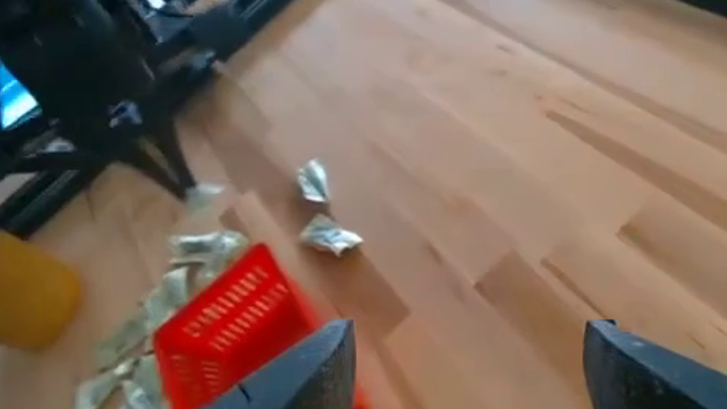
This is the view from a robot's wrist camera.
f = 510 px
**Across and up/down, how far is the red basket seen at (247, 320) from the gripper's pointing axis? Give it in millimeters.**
Shift 152 mm to the left and 136 mm down.

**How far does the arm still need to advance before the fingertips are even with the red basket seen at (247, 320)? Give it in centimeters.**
26.3 cm ahead.

